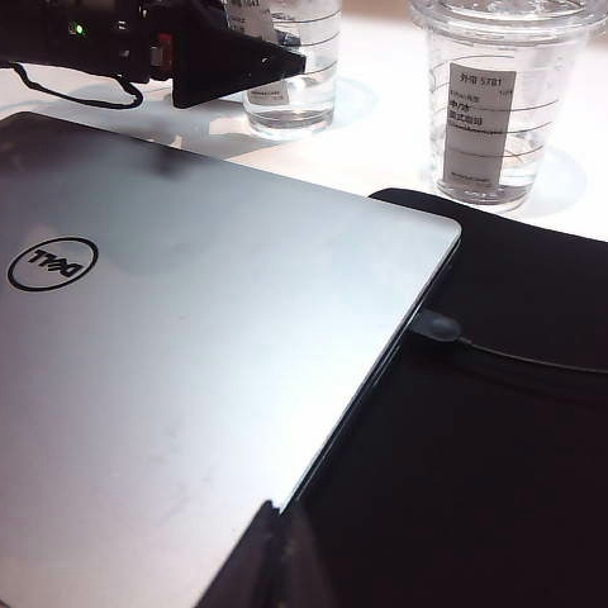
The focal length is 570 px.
**Question:** From this vantage point, how far off is the long white label seen at (479, 101), in cm?
**Answer:** roughly 28.2 centimetres

**Question:** how much do i slide the jaws over and up or down so they're lined up on the long white label seen at (479, 101)
(Unit: cm)
**Answer:** 7.2 centimetres to the right, 1.8 centimetres up

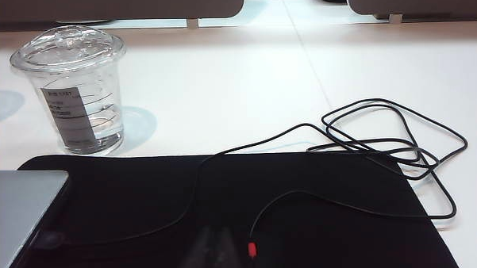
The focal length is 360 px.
**Question:** From this vantage point, how far off is the long white label, in cm?
**Answer:** roughly 32.3 centimetres

